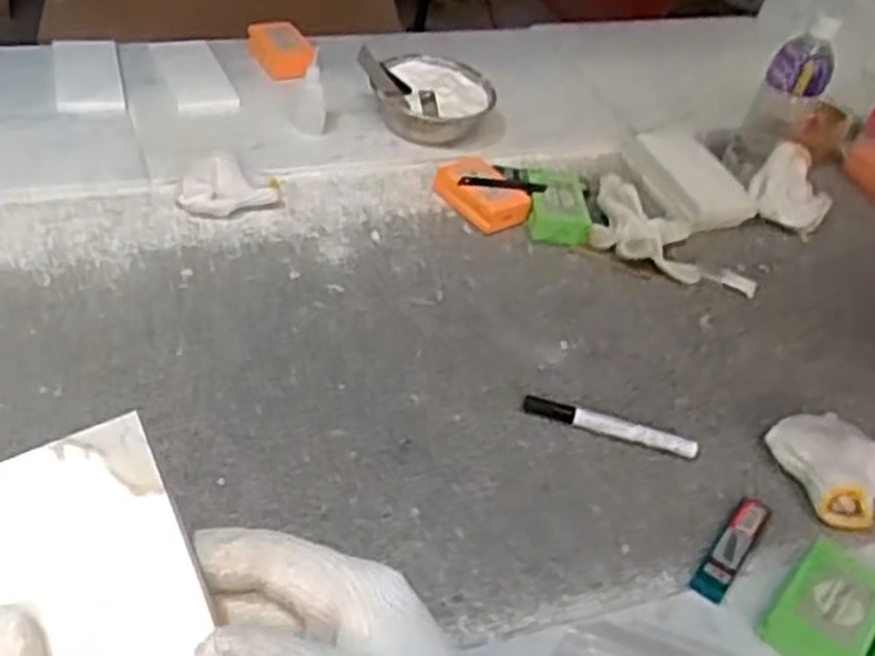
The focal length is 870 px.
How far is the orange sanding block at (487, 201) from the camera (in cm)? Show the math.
Edges: (443, 164), (519, 225)
True span ≈ 10.7 cm
Span in pixels = √((519 − 443)² + (225 − 164)²) = 97 px
Distance = focal length × true span / span in pixels = 870 × 10.7 / 97 = 96.0 cm
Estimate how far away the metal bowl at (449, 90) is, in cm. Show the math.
Edges: (373, 94), (497, 95)
True span ≈ 15.0 cm
Span in pixels = √((497 − 373)² + (95 − 94)²) = 124 px
Distance = focal length × true span / span in pixels = 870 × 15.0 / 124 = 105.2 cm
